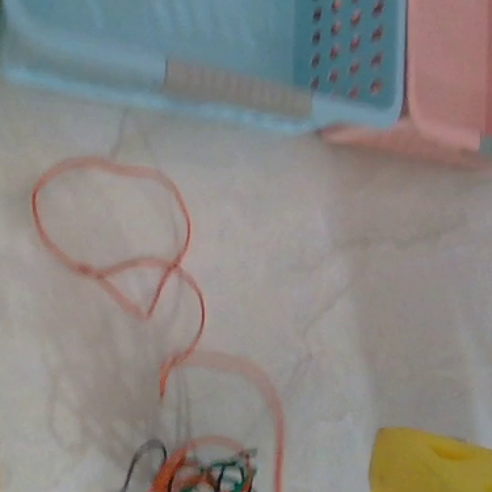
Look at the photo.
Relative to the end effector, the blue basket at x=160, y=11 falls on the left.
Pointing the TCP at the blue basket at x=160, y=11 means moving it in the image up.
